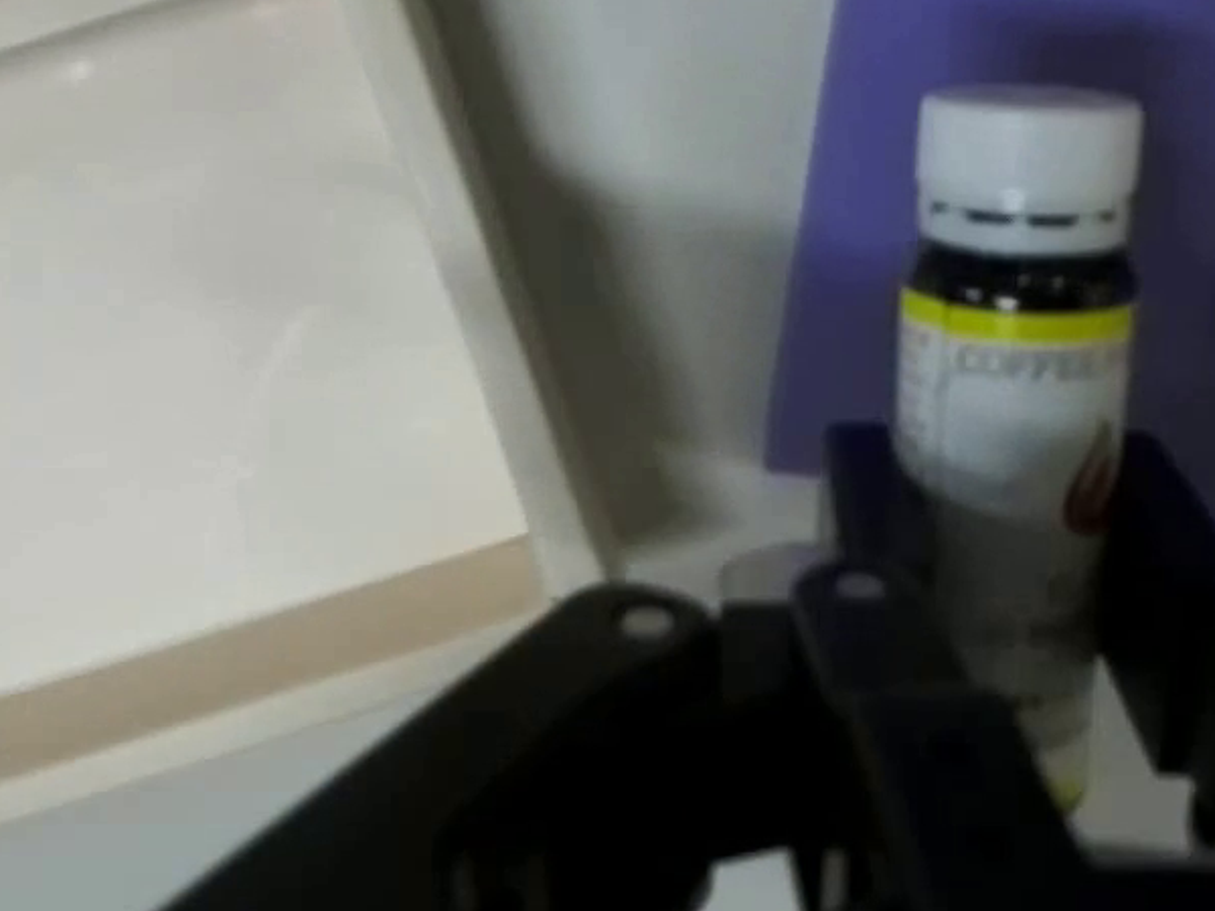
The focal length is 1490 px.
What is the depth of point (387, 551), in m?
0.201
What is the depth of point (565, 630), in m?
0.119
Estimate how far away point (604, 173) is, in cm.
18.9
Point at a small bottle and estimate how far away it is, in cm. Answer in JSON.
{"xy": [1025, 381], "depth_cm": 14.7}
